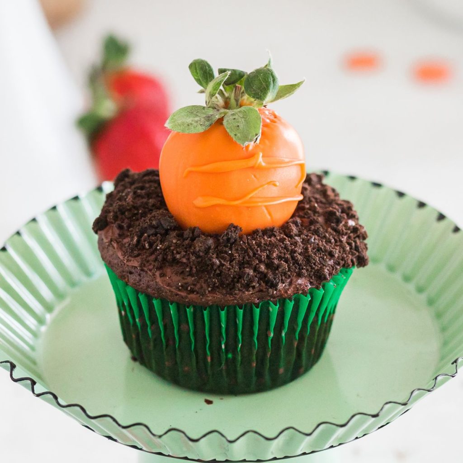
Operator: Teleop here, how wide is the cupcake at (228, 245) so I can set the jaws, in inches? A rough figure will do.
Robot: 3
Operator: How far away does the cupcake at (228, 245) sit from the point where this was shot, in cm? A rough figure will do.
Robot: 26
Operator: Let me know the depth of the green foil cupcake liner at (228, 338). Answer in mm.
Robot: 270
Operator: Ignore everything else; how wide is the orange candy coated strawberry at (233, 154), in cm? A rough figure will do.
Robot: 4
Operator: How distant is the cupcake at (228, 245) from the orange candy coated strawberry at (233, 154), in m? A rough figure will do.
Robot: 0.02
